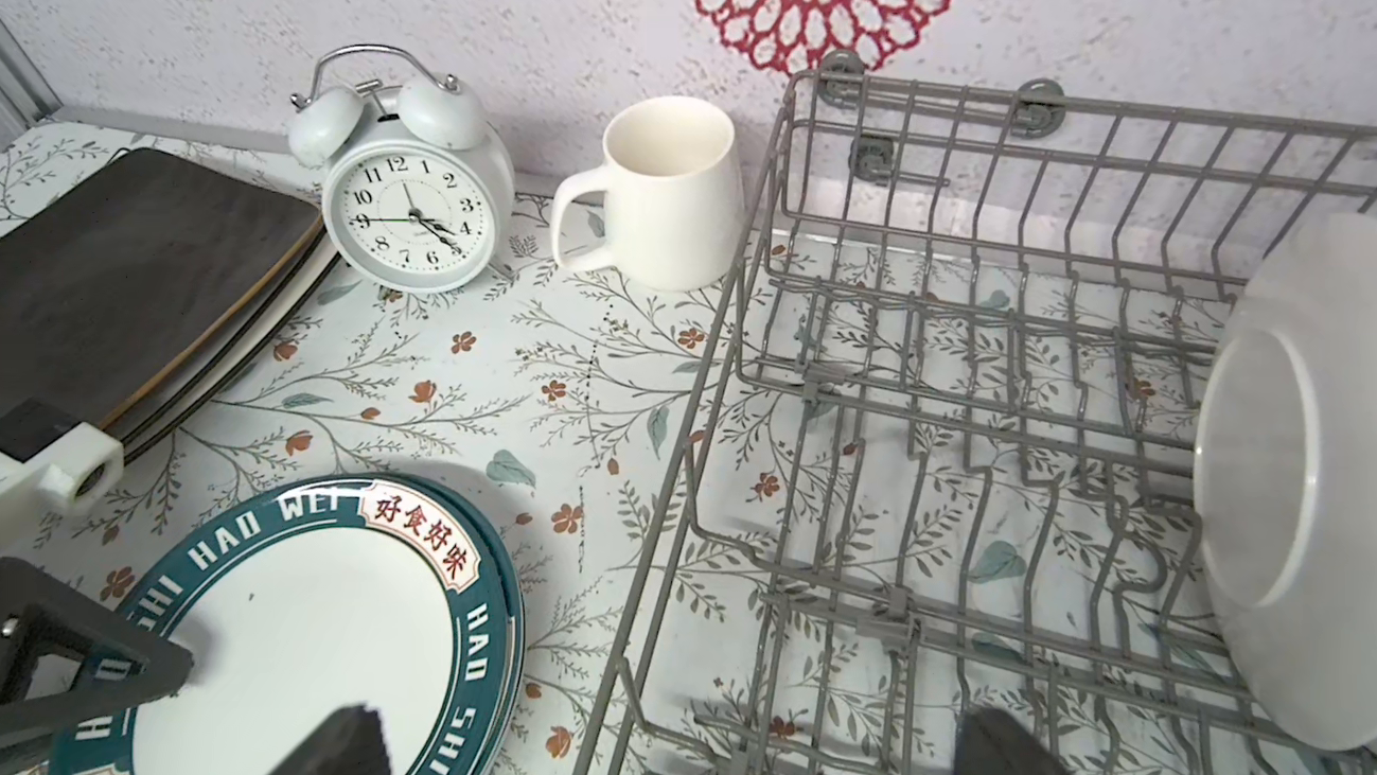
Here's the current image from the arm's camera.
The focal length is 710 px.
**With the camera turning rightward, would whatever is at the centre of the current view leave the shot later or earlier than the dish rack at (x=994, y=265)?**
Earlier

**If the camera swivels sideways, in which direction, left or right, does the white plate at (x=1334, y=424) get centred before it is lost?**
Right

